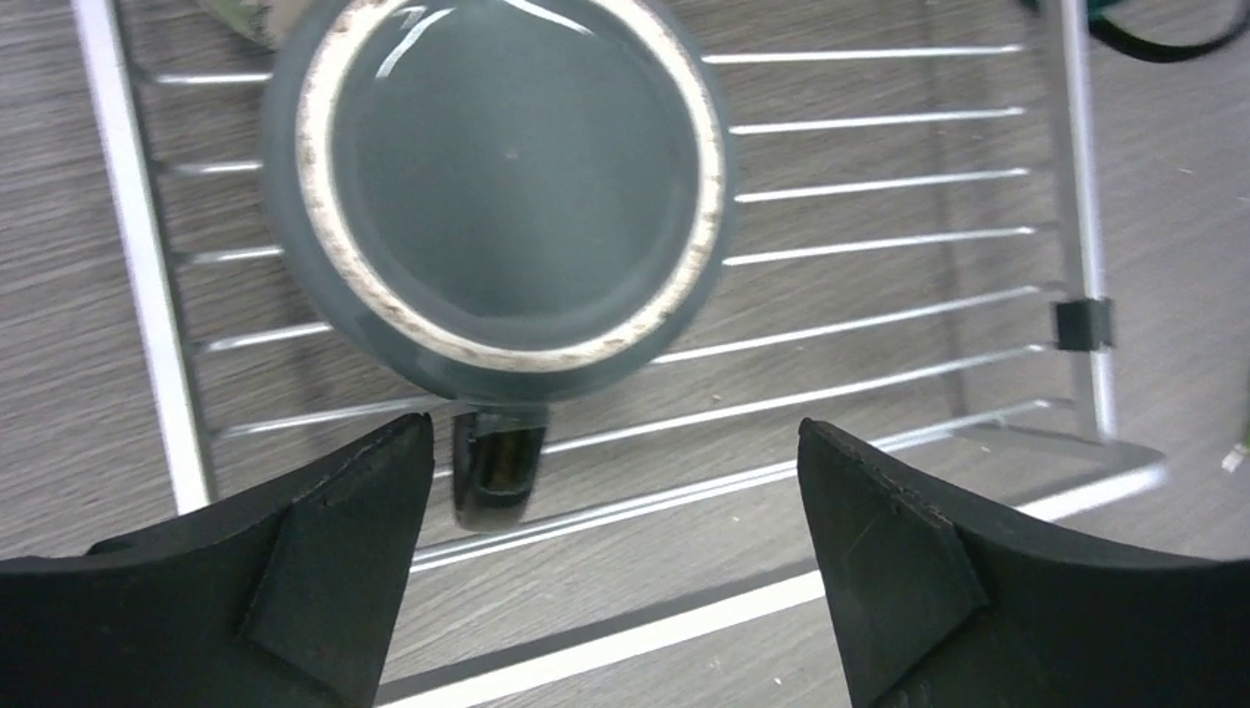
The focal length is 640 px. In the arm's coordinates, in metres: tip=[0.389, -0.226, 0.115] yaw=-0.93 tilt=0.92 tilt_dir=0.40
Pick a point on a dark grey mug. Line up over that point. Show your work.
Dark grey mug: at (507, 177)
Spot straight below the gripper: (541, 406)
Error right in the image ≈ -0.030 m
Error up in the image ≈ 0.047 m
Image right, in the arm's axes = (cos(yaw), sin(yaw)) = (cos(-0.93), sin(-0.93)) = (0.598, -0.802)
Image up, in the arm's axes = (-sin(yaw), cos(yaw)) = (0.802, 0.598)
Move = error right × image right + error up × image up = -0.030 × (0.598, -0.802) + 0.047 × (0.802, 0.598) = (0.020, 0.052) m
Target = tip + move = (0.389, -0.226) + (0.020, 0.052) = (0.409, -0.174) m
Distance to move = √(0.020² + 0.052²) = 0.056 m
Lined up to begin with (within 0.02 m)? 0.056 ≥ 0.02, so no
